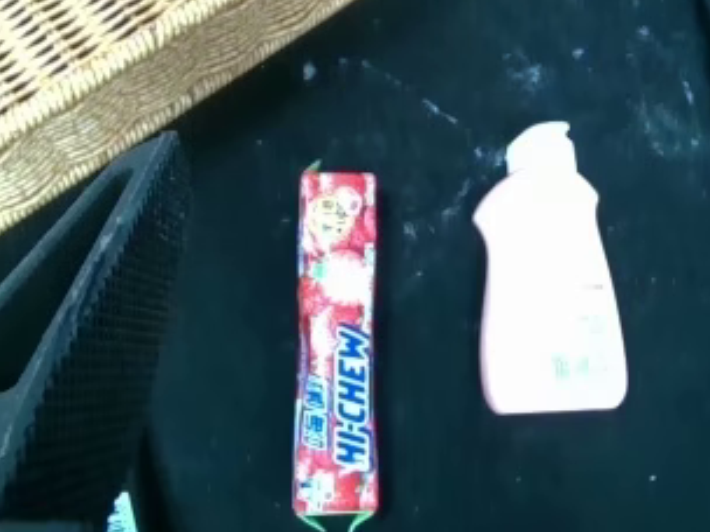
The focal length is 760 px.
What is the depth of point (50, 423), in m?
0.075
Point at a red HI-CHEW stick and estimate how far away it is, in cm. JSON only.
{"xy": [335, 346], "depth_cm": 27.7}
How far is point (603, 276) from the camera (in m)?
0.292
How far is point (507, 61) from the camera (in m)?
0.347
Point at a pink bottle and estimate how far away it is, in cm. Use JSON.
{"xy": [550, 309], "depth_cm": 28.3}
